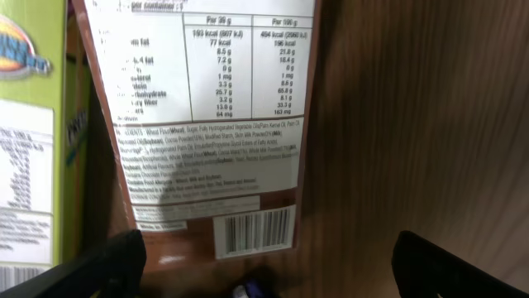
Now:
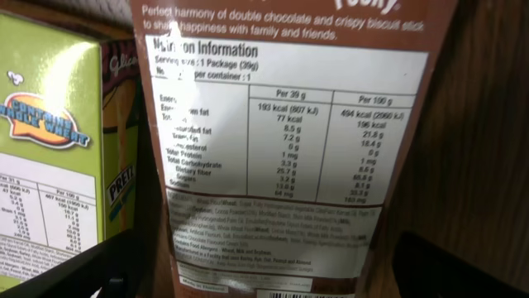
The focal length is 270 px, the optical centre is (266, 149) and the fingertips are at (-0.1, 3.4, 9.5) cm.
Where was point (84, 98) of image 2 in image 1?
[44, 14]
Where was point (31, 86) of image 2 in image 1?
out of view
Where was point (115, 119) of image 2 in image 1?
[75, 48]
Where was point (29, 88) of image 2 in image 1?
out of view
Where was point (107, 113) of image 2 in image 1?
[70, 38]
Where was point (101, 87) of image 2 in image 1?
[65, 4]
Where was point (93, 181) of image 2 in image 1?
[52, 115]
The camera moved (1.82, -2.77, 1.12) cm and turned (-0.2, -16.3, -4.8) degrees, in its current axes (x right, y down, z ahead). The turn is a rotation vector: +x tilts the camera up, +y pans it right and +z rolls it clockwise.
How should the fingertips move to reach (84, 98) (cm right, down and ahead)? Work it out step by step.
Same point in image 1: (44, 14)
Lens distortion: small
Without the rotation = (44, 14) rotated by (0.2, 16.3, 4.8) degrees = (160, 22)
Disparity in x = 160 - 84 = 76 px
Pixels from centre = 160 - 266 = -106 px
Depth = (focal length * move right - pixels from centre * move ahead) / disparity = (270 * 1.82 - (-106) * 1.12) / 76 = (491.4 - (-118.72)) / 76 = 610.12 / 76 = 8.0 cm
Right of the camera = (x - centre x) * depth / focal length = (84 - 266) * 8.0 / 270 = -5.4 cm
Down from the camera = (y - centre y) * depth / focal length = (98 - 149) * 8.0 / 270 = -1.5 cm
From the fingertips = (right, down, depth) - fingertips = (-5.4, -1.5, 8.0) - (-0.1, 3.4, 9.5) = (-5.3, -4.9, -1.5) cm
Between the fingers? no
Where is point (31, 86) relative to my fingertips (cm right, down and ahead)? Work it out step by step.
Same point in image 1: out of view, so can't triangulate
Depth ≈ 7.8 cm
Right of the camera = (x - centre x) * depth / focal length = (31 - 266) * 7.8 / 270 = -6.8 cm
Down from the camera = (y - centre y) * depth / focal length = (86 - 149) * 7.8 / 270 = -1.8 cm
From the fingertips = (right, down, depth) - fingertips = (-6.8, -1.8, 7.8) - (-0.1, 3.4, 9.5) = (-6.7, -5.2, -1.7) cm
Between the fingers? no
